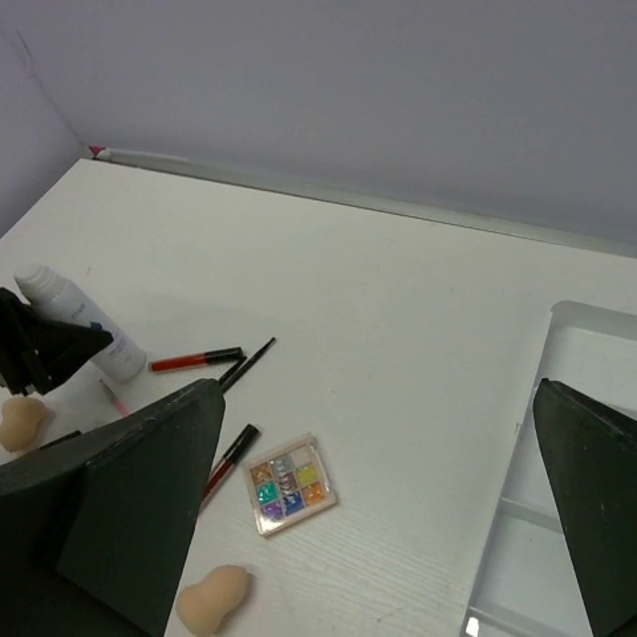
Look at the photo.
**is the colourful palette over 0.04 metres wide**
yep

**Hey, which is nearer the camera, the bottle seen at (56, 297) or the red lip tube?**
Of the red lip tube and the bottle seen at (56, 297), the one nearer the lens is the bottle.

